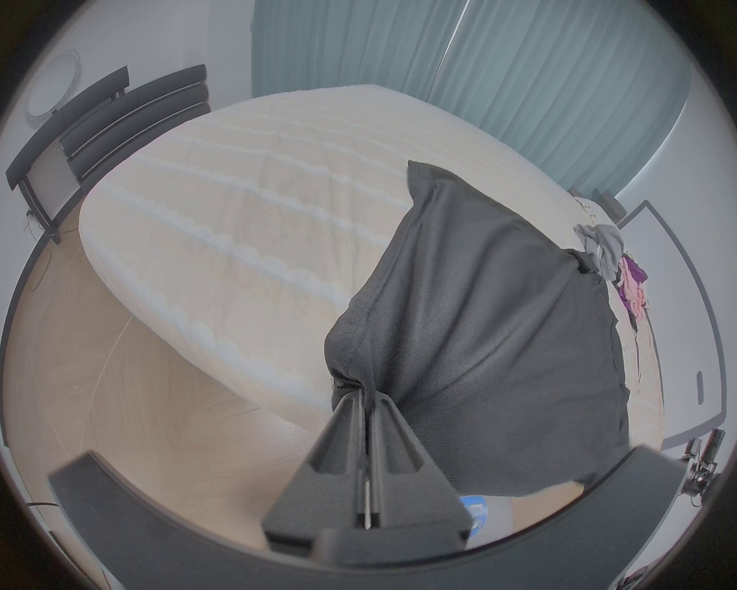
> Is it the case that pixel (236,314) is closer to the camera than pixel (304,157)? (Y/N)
Y
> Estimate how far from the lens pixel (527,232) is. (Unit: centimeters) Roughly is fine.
27
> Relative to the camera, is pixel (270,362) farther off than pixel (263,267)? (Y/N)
N
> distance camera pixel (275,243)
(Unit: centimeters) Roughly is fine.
16
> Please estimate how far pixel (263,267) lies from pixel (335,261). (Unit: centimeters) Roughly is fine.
6
